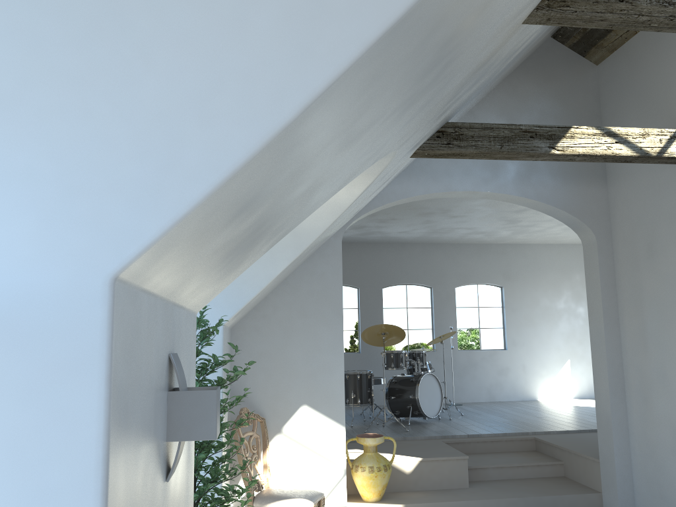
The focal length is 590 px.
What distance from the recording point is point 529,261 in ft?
36.8

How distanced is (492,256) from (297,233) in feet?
25.6

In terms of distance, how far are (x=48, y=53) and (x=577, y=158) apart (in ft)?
14.6

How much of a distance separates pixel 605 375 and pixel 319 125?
5426 millimetres

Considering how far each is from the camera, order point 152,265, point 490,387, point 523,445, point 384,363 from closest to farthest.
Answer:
point 152,265 < point 523,445 < point 384,363 < point 490,387

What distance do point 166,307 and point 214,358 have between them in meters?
2.07

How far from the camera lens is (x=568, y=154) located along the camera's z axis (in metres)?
4.58

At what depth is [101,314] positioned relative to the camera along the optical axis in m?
0.95

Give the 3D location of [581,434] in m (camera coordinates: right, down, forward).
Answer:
(3.01, 2.24, 7.25)

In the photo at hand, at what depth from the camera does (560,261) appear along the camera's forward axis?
11314 mm

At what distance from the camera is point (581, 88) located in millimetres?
6080

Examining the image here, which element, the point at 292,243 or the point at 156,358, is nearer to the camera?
the point at 156,358

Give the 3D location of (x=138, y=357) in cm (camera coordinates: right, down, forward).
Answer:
(-39, 21, 116)

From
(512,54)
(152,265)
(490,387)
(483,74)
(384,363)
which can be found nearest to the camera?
(152,265)

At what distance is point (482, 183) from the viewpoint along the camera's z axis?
18.9 ft

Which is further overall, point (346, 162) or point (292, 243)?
point (292, 243)

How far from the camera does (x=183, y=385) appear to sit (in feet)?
5.22

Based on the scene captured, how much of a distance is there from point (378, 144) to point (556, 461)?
18.2 feet

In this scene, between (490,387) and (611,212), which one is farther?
(490,387)

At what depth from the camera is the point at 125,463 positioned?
1.04 metres

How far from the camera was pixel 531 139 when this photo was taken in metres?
4.53

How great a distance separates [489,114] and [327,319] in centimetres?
263

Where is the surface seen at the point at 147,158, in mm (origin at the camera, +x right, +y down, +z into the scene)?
(-318, -159, 976)
